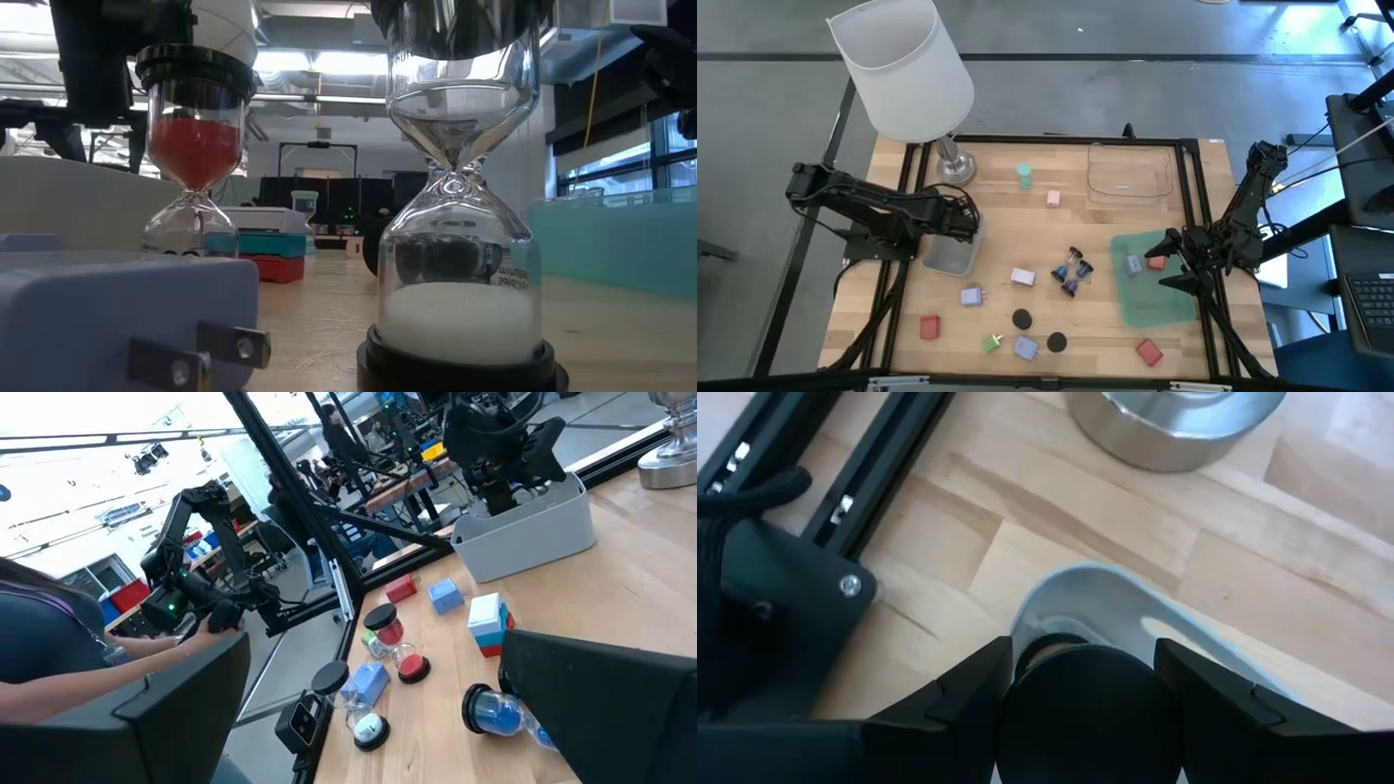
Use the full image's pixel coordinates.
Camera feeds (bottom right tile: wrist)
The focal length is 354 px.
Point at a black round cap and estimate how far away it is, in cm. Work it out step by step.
Pixel: (1090, 712)
Edge pixels: (1002, 713), (1178, 713)
Span in the image = 1178 - 1002 = 176 px
Real span ~ 4.4 cm
Distance = focal length * real span / span in the image = 354 * 4.4 / 176 = 8.9 cm
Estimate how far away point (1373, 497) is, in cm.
22.7
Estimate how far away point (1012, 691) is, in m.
0.086
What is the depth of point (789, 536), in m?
0.162
